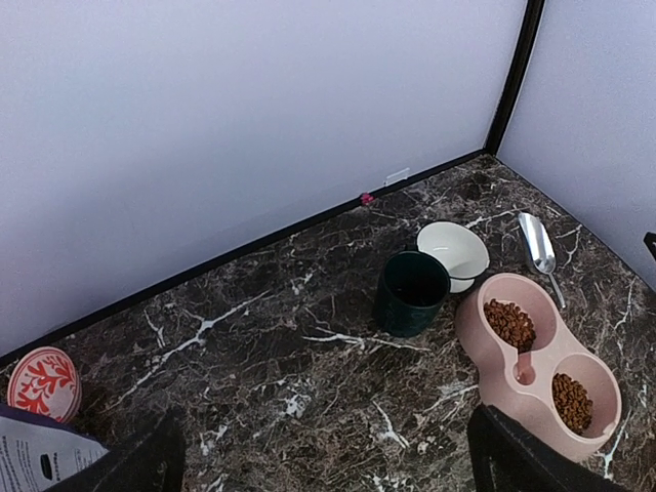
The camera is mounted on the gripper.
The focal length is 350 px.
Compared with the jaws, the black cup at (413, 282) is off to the right.
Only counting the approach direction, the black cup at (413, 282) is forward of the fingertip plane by 34.3 centimeters.
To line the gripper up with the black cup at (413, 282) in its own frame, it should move 12.2 centimeters right and 14.4 centimeters down.
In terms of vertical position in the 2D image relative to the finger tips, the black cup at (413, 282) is further up.
